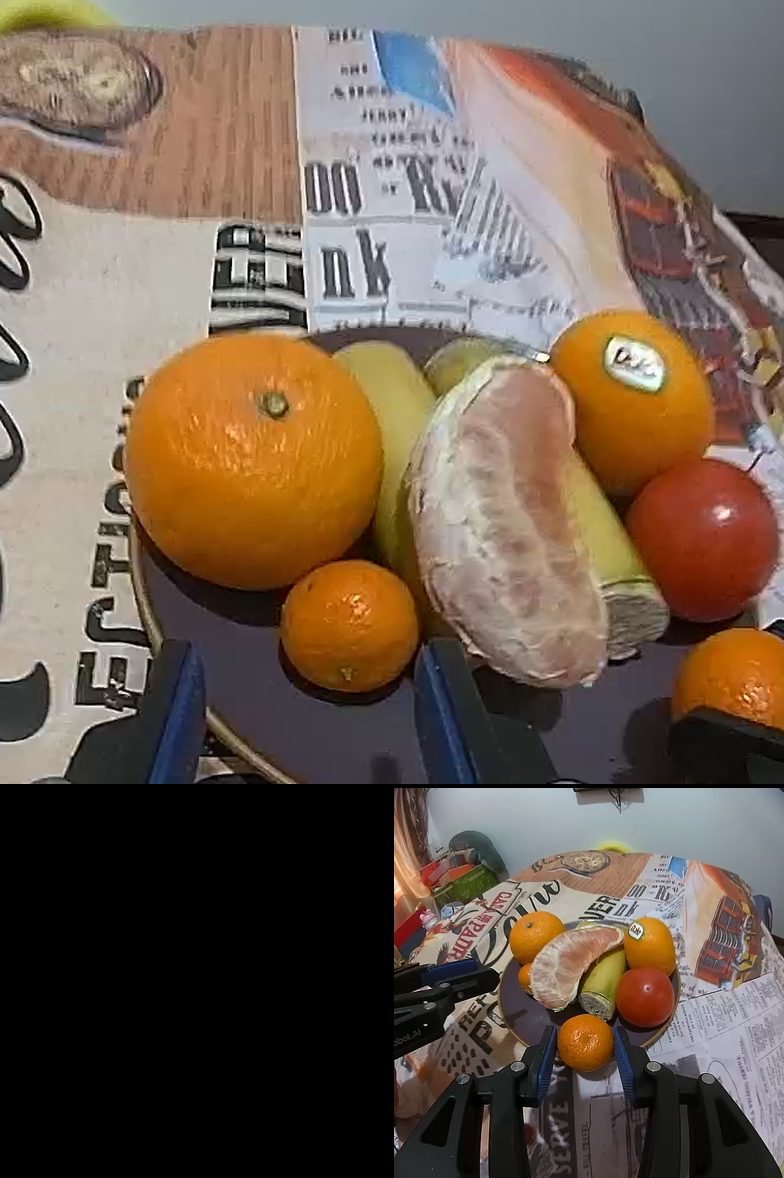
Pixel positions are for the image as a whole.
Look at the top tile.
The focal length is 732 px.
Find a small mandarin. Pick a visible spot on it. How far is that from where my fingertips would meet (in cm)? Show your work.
Where the fingertips would meet: pixel (313, 665), depth ≈ 13.1 cm
Small mandarin: pixel (347, 624), depth ≈ 16.7 cm
Forward = object depth - fingertip depth = 16.7 - 13.1 = 3.6 cm
Right of the fingertips ≈ 0.8 cm
Down from the fingertips ≈ 0.0 cm
Distance = √(forward² + right² + down²) = √(3.6² + 0.8² + 0.0²) = 3.7 cm
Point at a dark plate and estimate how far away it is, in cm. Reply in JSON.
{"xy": [264, 720], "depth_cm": 16.6}
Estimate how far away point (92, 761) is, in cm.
8.8
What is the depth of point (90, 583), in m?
0.200
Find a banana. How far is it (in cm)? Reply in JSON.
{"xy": [619, 566], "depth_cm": 18.4}
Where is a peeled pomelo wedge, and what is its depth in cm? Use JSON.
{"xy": [508, 529], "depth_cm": 15.8}
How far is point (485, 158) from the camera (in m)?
0.410
